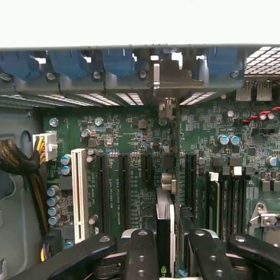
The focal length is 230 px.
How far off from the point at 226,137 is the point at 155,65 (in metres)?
0.12

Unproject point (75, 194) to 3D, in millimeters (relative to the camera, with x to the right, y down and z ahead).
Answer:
(-57, 49, 208)

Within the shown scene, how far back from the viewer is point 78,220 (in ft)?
0.69

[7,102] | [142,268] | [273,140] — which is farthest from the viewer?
[273,140]

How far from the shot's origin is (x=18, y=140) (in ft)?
0.63

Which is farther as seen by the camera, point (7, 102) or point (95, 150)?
point (95, 150)

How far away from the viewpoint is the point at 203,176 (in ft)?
0.70

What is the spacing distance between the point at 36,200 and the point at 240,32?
21.1cm

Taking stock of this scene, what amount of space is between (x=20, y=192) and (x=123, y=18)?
0.593 feet

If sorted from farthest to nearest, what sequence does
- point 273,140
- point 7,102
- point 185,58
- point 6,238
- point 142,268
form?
point 273,140
point 6,238
point 7,102
point 185,58
point 142,268

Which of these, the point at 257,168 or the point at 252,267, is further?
the point at 257,168

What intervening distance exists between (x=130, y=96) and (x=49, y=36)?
0.07 meters

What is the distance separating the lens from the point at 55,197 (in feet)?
0.72

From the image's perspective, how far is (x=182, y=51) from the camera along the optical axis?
9.7 centimetres

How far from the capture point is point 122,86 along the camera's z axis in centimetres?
10.4

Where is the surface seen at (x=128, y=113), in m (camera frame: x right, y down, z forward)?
(-0.010, -0.024, 0.213)

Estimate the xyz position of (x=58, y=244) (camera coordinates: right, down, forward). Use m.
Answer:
(-0.075, 0.097, 0.215)

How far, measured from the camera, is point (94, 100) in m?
0.15

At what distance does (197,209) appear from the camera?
21.4cm

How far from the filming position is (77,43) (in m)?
0.06

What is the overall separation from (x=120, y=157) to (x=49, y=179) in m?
0.07

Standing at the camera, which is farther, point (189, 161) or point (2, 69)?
point (189, 161)
